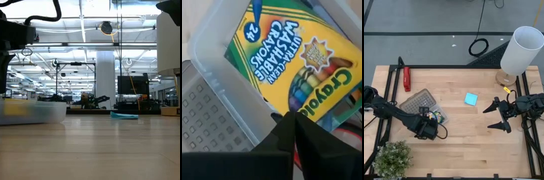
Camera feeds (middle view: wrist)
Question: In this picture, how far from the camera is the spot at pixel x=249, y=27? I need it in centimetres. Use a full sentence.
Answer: From the viewpoint of this photo, the spot at pixel x=249, y=27 is 12.6 centimetres away.

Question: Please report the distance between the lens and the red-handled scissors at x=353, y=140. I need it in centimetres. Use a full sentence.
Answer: The distance between the lens and the red-handled scissors at x=353, y=140 is 14.6 centimetres.

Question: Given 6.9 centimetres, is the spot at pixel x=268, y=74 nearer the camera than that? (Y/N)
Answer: N

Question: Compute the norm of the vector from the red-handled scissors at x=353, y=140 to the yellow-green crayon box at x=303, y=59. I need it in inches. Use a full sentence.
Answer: The straight-line distance between the red-handled scissors at x=353, y=140 and the yellow-green crayon box at x=303, y=59 is 3.7 inches.

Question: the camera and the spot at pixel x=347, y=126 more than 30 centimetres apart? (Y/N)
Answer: N

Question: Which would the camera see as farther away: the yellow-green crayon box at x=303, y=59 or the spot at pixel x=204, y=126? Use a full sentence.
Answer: For the yellow-green crayon box at x=303, y=59 versus the spot at pixel x=204, y=126, the deeper object is the spot at pixel x=204, y=126.

